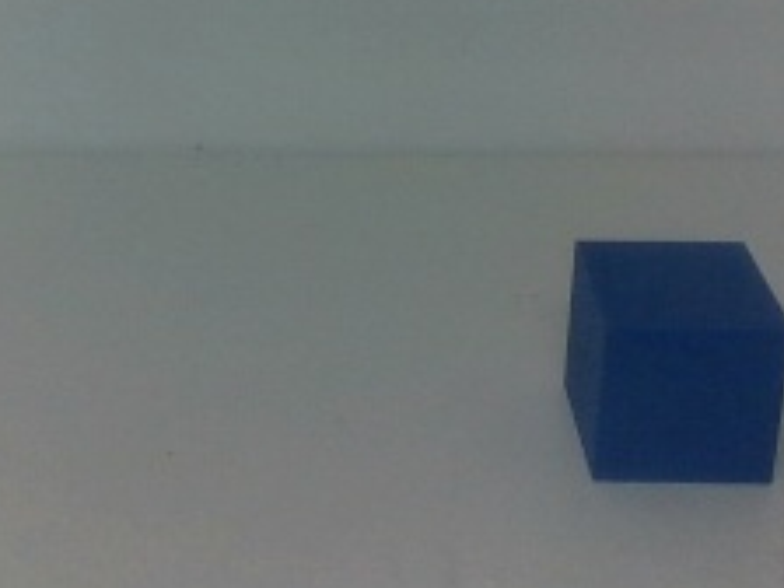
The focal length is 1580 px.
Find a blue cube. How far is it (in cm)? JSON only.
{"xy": [673, 369], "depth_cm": 43.5}
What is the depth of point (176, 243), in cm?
58.2
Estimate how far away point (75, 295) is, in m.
0.548
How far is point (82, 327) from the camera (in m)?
0.528
